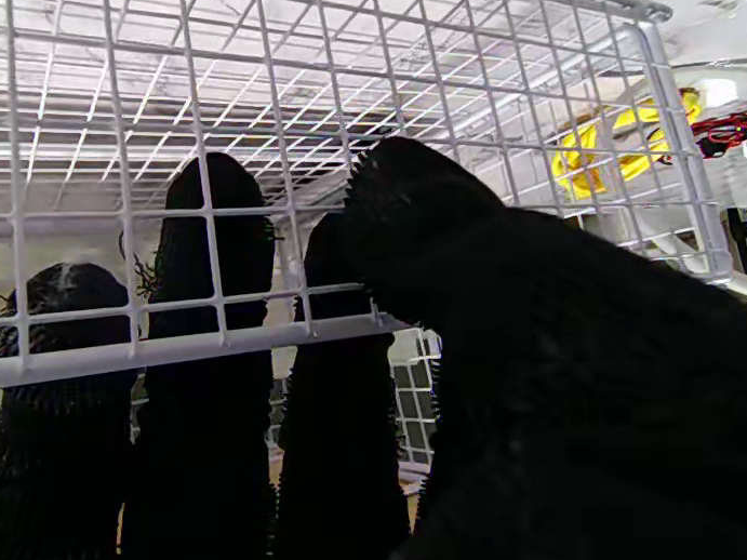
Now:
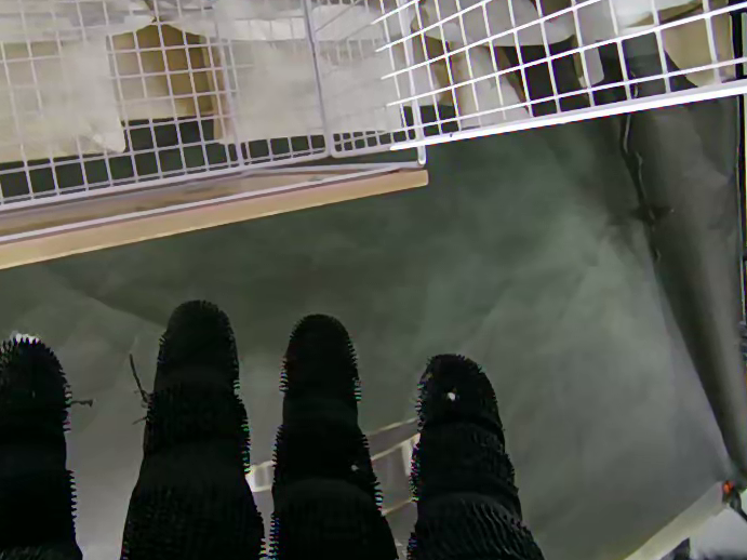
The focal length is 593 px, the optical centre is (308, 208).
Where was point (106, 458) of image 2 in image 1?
out of view
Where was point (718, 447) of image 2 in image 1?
out of view
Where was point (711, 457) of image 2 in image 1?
out of view
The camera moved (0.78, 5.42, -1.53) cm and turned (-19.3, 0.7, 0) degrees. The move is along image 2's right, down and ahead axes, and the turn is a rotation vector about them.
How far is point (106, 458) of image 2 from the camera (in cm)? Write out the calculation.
In image 1: out of view, so can't triangulate
Estimated depth ≈ 71.7 cm
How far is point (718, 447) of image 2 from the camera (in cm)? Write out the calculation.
In image 1: out of view, so can't triangulate
Estimated depth ≈ 132.5 cm
